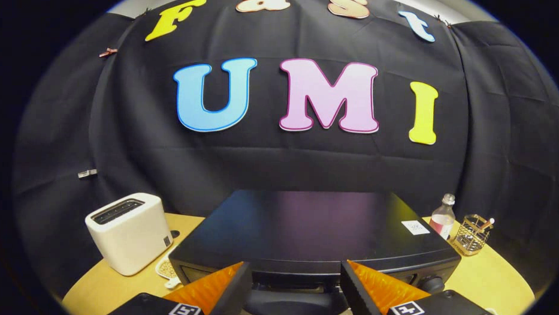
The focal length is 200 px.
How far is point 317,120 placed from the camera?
2.258ft

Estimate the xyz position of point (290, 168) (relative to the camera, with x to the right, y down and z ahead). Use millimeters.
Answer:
(39, 48, 721)

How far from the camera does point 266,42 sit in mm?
644

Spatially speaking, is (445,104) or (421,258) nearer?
(421,258)

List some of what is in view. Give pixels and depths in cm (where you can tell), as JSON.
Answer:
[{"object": "clear bottle", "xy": [442, 216]}, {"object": "black toaster oven", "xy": [302, 227], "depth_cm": 23.3}, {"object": "knob", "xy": [432, 285], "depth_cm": 11.9}, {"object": "wire pen holder", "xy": [471, 233]}, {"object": "white pop-up toaster", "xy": [127, 231]}]

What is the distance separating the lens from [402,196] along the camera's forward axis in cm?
71.4

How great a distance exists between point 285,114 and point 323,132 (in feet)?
0.51

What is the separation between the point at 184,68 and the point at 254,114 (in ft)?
1.32

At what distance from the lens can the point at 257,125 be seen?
70.2cm

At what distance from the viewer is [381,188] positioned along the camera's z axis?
71.4 centimetres

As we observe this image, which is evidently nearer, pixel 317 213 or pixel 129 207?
pixel 317 213

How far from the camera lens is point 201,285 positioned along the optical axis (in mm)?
86

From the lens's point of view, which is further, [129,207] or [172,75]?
[172,75]

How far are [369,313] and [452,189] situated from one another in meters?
1.05

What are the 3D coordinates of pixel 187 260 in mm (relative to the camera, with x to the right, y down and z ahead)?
(-100, 118, 163)

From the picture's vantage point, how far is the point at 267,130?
2.305 ft

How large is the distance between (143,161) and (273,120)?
24.29 inches

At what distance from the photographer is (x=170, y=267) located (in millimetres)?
331
